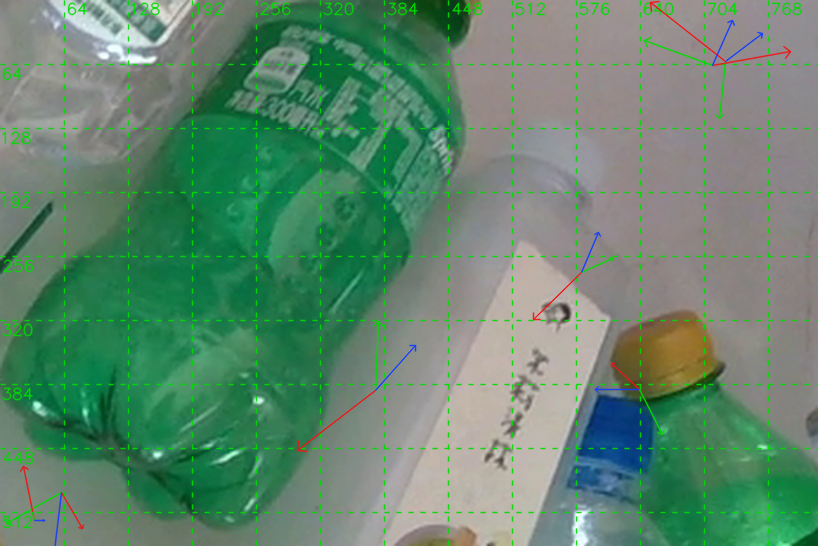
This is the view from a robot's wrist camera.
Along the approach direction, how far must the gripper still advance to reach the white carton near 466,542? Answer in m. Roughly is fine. 0.07 m.
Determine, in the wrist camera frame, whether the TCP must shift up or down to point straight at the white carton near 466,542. Down.
